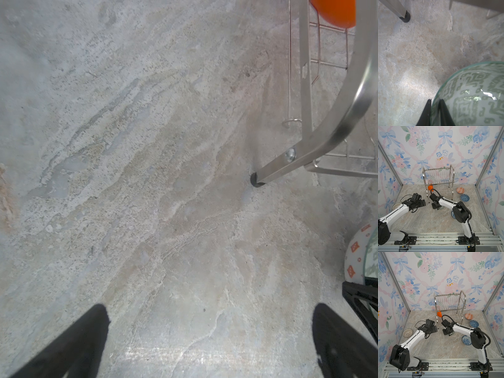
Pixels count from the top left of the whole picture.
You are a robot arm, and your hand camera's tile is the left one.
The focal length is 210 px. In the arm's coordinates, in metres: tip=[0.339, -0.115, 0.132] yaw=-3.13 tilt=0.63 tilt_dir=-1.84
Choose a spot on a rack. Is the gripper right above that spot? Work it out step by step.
Rack: pixel (338, 131)
Spot straight below the gripper: (184, 266)
Error right in the image ~ 0.073 m
Error up in the image ~ 0.085 m
Image right, in the arm's axes = (cos(yaw), sin(yaw)) = (cos(-3.13), sin(-3.13)) = (-1.000, -0.012)
Image up, in the arm's axes = (-sin(yaw), cos(yaw)) = (0.012, -1.000)
Move = error right * image right + error up * image up = 0.073 * (-1.000, -0.012) + 0.085 * (0.012, -1.000) = (-0.072, -0.086) m
New position = tip + move = (0.339, -0.115) + (-0.072, -0.086) = (0.267, -0.201) m
Length of the move = sqrt((-0.072)**2 + (-0.086)**2) = 0.112 m
Lined up (within 0.02 m)? 0.112 >= 0.02, so no
